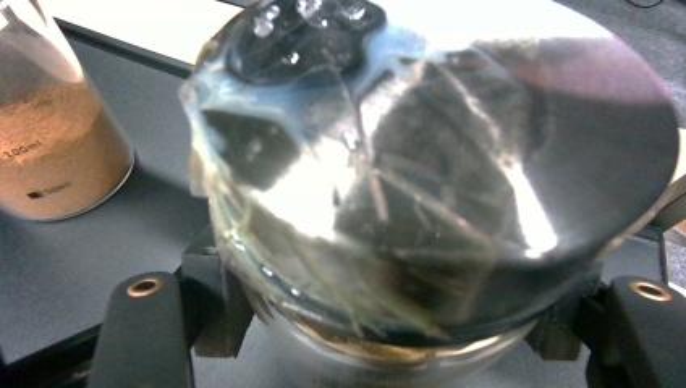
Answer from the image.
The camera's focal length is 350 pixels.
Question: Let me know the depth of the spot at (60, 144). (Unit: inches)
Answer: Around 6.3 in

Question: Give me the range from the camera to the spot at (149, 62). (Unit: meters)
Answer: Around 0.278 m

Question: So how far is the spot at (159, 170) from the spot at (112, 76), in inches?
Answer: Around 4.4 in

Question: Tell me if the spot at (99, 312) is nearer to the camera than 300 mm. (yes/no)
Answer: Yes

